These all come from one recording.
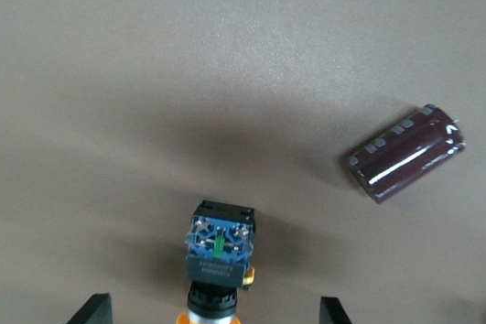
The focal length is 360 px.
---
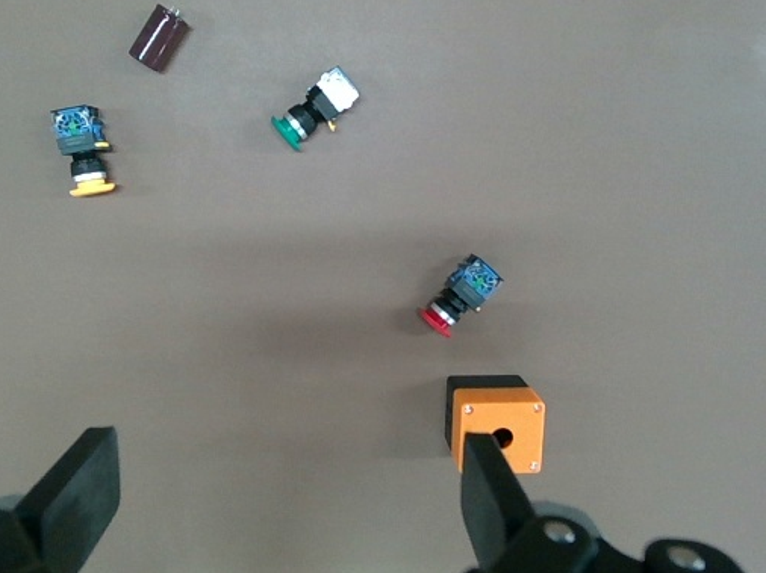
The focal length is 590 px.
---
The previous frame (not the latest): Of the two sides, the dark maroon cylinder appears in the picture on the right.
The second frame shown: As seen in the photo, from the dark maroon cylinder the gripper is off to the right.
